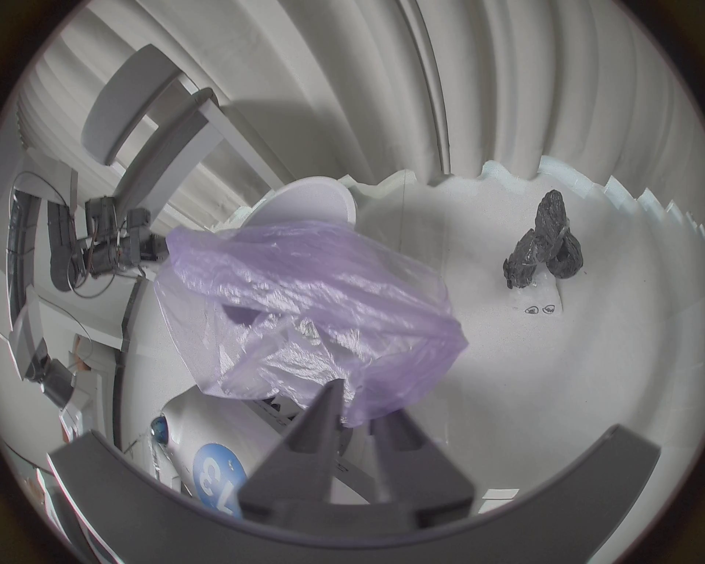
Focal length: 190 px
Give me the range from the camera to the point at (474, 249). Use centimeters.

35.7

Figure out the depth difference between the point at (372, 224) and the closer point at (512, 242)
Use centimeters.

17.0

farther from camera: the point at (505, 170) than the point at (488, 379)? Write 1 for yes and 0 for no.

1

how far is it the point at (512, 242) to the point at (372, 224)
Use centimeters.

34.2

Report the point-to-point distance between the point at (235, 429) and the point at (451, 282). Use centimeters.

40.8

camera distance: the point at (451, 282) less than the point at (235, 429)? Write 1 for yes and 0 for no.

0

